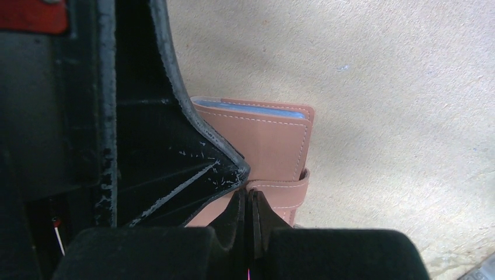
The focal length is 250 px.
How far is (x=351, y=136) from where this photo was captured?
151 millimetres

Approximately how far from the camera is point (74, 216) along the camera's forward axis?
5.6 centimetres

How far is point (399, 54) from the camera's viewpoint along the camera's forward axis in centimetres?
13.2

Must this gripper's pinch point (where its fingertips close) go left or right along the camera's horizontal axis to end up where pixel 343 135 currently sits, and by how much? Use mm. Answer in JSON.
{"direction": "right", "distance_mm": 56}

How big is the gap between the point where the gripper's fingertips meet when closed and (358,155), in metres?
0.075

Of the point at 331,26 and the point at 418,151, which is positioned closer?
the point at 331,26

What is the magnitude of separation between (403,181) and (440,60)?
77mm

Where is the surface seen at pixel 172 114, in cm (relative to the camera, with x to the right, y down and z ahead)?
(-2.4, -0.9, 7.8)

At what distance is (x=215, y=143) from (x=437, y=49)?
12.7cm

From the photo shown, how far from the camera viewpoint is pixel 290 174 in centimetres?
13.1

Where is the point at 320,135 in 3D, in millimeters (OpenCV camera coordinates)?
(40, -5, 149)

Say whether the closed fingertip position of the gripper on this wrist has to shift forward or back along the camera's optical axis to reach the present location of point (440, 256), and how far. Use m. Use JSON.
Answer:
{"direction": "forward", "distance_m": 0.055}

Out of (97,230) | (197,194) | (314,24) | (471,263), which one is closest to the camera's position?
(97,230)

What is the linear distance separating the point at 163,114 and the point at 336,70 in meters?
0.097

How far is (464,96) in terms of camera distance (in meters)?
0.144

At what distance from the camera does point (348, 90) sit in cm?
13.8

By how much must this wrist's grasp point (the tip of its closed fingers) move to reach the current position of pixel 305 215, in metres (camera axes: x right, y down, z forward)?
(0.039, 0.014, 0.028)

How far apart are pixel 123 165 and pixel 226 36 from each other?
84mm

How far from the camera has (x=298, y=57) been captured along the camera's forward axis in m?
0.129

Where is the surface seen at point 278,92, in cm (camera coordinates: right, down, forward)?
(1.4, -2.7, 13.6)

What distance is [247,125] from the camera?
117mm

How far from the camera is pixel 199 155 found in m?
0.090

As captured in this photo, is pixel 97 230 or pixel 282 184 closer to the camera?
pixel 97 230

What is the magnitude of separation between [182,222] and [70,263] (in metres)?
0.069

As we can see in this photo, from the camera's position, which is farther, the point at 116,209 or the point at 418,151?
the point at 418,151

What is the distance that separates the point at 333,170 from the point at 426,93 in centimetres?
6.8

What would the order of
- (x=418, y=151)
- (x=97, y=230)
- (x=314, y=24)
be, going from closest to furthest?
(x=97, y=230)
(x=314, y=24)
(x=418, y=151)
